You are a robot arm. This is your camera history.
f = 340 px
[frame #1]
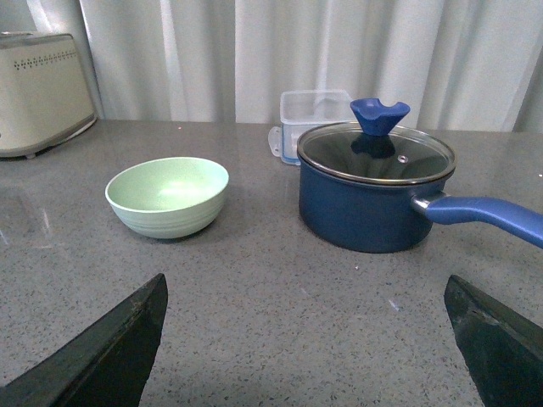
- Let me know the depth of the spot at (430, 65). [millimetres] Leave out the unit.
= 679
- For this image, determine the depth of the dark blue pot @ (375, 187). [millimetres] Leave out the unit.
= 312
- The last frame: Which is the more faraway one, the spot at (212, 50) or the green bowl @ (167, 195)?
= spot at (212, 50)
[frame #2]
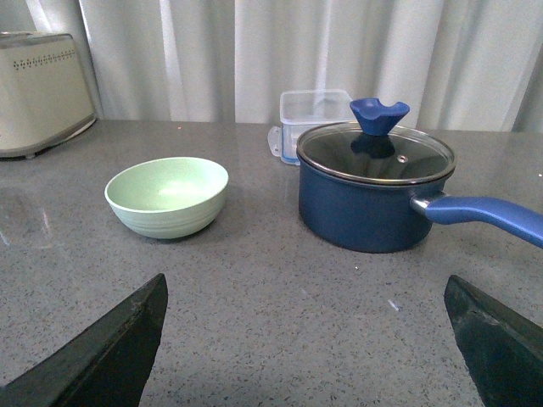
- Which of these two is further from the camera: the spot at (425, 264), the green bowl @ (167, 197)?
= green bowl @ (167, 197)
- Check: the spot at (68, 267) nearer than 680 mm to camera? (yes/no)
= Yes
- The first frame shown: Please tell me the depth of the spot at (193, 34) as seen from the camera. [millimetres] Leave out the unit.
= 666
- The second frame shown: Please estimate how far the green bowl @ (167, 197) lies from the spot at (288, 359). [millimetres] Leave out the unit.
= 266
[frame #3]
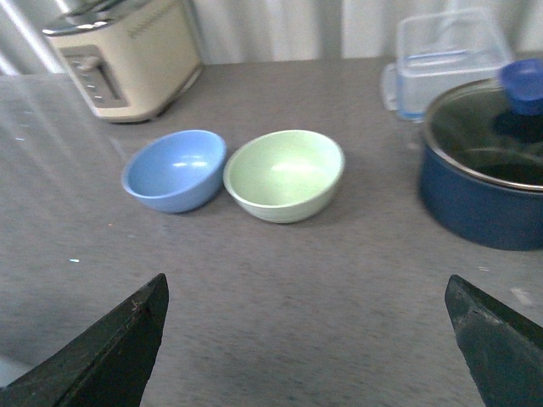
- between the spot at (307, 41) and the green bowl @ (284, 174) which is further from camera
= spot at (307, 41)
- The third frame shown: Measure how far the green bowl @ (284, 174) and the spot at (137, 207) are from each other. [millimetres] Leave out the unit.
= 206
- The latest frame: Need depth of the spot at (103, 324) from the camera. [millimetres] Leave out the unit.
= 77
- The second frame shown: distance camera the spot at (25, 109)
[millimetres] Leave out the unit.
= 555
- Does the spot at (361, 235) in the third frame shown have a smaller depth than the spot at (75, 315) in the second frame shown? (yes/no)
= No
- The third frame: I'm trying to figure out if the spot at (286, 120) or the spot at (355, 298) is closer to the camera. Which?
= spot at (355, 298)
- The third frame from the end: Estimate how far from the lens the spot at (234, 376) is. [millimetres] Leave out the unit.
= 240
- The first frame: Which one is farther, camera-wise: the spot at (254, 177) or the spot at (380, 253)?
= spot at (254, 177)
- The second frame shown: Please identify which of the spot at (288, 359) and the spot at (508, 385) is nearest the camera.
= spot at (508, 385)
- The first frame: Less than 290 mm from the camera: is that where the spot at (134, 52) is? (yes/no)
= No
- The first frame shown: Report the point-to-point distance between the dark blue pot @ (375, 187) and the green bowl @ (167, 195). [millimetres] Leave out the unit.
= 262
